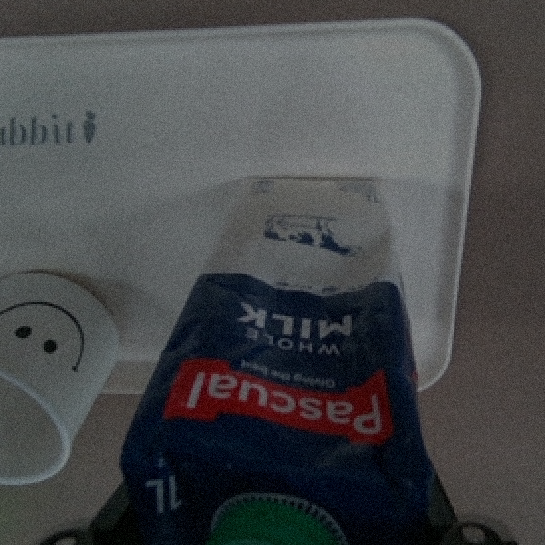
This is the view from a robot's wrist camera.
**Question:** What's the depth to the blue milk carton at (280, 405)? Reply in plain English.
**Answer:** Around 12.3 cm.

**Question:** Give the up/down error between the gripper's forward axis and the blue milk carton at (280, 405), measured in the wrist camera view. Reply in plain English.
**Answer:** 3.6 cm up in the tool frame.

